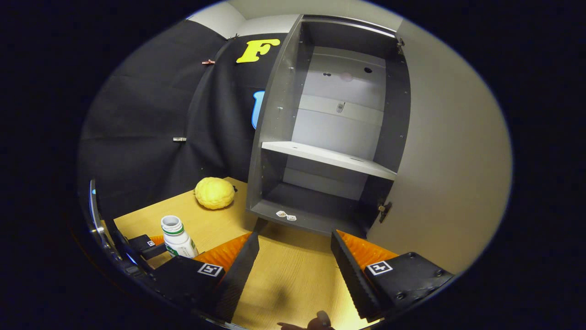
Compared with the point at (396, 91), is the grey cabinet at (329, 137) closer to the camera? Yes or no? No
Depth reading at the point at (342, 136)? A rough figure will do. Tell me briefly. Depth: 0.55 m.
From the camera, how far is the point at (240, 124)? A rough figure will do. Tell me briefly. Somewhere near 0.81 m.
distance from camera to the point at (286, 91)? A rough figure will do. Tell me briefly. 0.38 m, roughly.
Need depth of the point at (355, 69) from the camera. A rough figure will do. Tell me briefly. 0.48 m from the camera.
